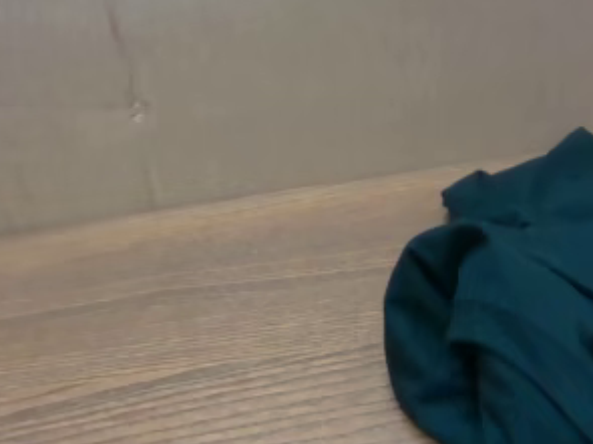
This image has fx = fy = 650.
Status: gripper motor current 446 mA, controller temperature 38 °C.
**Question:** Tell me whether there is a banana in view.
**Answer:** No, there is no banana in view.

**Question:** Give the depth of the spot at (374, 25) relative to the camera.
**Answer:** About 58.5 cm.

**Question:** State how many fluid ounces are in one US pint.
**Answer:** There are 16 US fluid ounces in one US pint.

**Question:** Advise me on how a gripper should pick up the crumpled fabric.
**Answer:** Pinch a raised fold gently and lift slowly so the fabric doesn't slip or snag.

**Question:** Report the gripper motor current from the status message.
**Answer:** 446 mA

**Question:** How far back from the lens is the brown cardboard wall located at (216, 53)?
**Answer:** About 58.3 cm.

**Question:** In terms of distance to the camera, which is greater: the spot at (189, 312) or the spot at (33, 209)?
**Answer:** The spot at (33, 209).

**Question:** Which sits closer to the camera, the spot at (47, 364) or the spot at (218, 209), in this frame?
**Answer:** The spot at (47, 364).

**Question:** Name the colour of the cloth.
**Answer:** Dark teal

